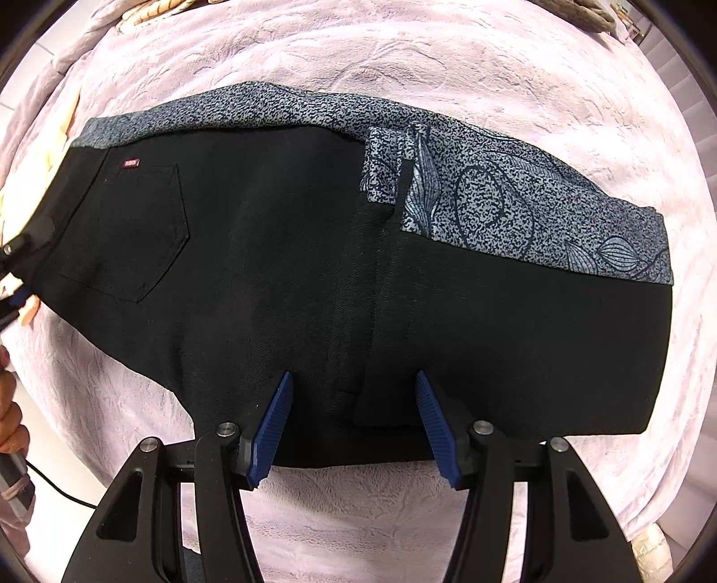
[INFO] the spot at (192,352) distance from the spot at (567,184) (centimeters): 24.3
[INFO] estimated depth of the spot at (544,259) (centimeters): 12.1
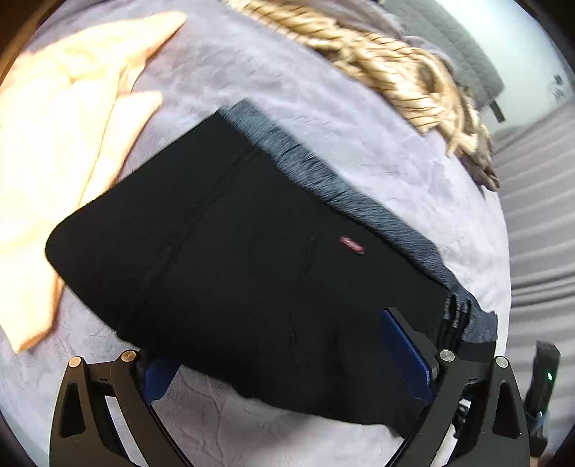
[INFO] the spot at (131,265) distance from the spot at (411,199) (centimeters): 30.6
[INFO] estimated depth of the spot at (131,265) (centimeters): 10.7
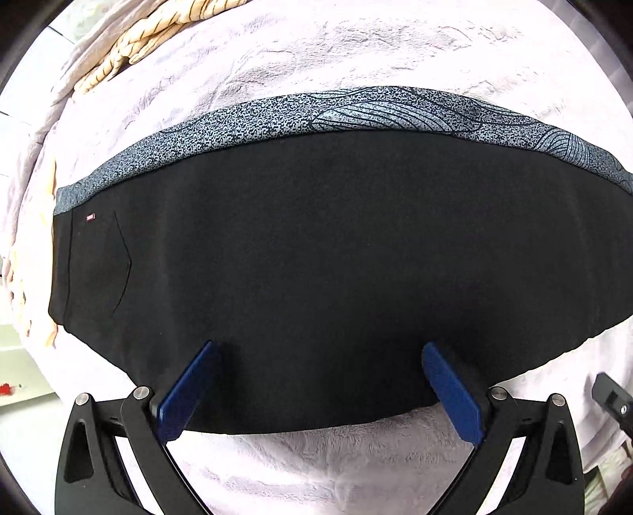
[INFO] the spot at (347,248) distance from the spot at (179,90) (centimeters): 24.9
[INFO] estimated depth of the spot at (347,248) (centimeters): 13.1
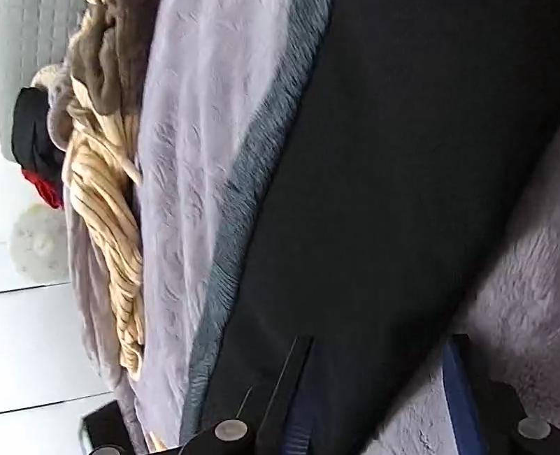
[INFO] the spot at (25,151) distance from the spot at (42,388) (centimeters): 134.7
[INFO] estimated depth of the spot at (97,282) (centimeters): 93.0
